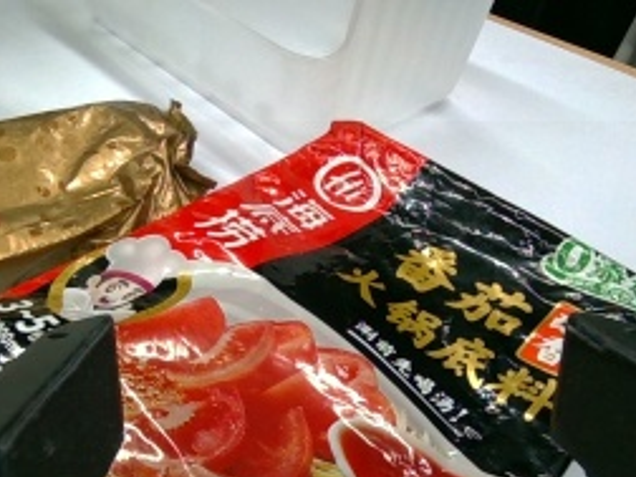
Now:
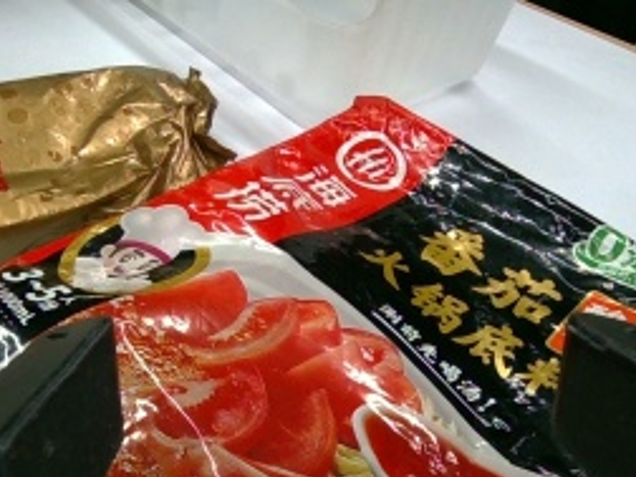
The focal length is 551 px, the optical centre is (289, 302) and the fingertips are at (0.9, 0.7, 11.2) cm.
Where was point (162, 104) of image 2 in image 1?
[144, 138]
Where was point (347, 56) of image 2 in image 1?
[321, 83]
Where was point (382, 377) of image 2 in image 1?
[357, 392]
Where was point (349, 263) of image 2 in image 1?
[327, 284]
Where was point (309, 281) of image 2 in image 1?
[285, 304]
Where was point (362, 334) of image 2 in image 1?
[337, 352]
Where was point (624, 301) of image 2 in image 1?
[591, 311]
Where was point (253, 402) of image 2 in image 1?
[232, 422]
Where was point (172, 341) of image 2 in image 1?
[155, 367]
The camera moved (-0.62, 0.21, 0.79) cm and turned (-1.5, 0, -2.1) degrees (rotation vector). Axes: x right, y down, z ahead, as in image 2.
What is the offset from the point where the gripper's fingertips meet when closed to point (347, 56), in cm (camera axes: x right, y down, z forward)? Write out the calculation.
Match in image 1: (321, 83)
Lens distortion: small
Without the rotation = (321, 83) rotated by (1.5, 0, 2.1) degrees = (330, 67)
Disparity in x = 330 - 347 = -17 px
Pixels from centre = 330 - 289 = 41 px
Depth = (focal length × move right - pixels from centre × move ahead) / disparity = (551 × (-0.62) - 41 × 0.79) / (-17) = (-341.62 - 32.39) / (-17) = -374.01 / (-17) = 22.0 cm
Right of the camera = (x - centre x) × depth / focal length = (347 - 289) × 22.0 / 551 = 2.3 cm
Down from the camera = (y - centre y) × depth / focal length = (56 - 302) × 22.0 / 551 = -9.8 cm
From the fingertips = (right, down, depth) - fingertips = (2.3, -9.8, 22.0) - (0.9, 0.7, 11.2) = (1.4, -10.5, 10.8) cm
Between the fingers? no
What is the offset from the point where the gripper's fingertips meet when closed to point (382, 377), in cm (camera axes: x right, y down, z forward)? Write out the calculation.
Match in image 1: (357, 392)
Lens distortion: small
Without the rotation = (357, 392) rotated by (1.5, 0, 2.1) degrees = (354, 380)
Disparity in x = 354 - 382 = -28 px
Pixels from centre = 354 - 289 = 65 px
Depth = (focal length × move right - pixels from centre × move ahead) / disparity = (551 × (-0.62) - 65 × 0.79) / (-28) = (-341.62 - 51.35) / (-28) = -392.97 / (-28) = 14.0 cm
Right of the camera = (x - centre x) × depth / focal length = (382 - 289) × 14.0 / 551 = 2.4 cm
Down from the camera = (y - centre y) × depth / focal length = (377 - 302) × 14.0 / 551 = 1.9 cm
From the fingertips = (right, down, depth) - fingertips = (2.4, 1.9, 14.0) - (0.9, 0.7, 11.2) = (1.5, 1.2, 2.8) cm
Between the fingers? no
